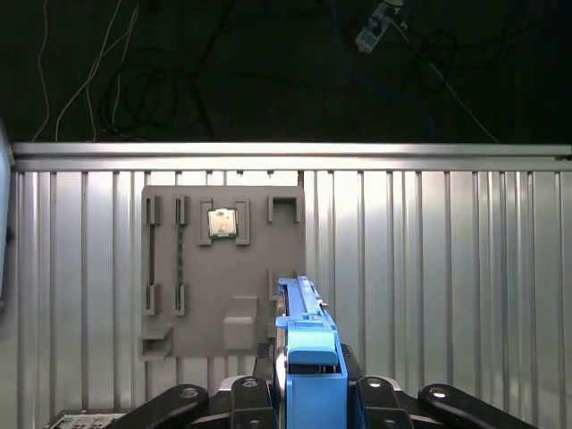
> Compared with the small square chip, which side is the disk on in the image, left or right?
right
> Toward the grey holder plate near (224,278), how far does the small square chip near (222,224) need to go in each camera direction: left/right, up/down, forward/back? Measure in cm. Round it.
right by 0, down by 7, forward by 1
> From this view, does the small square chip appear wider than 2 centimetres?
yep
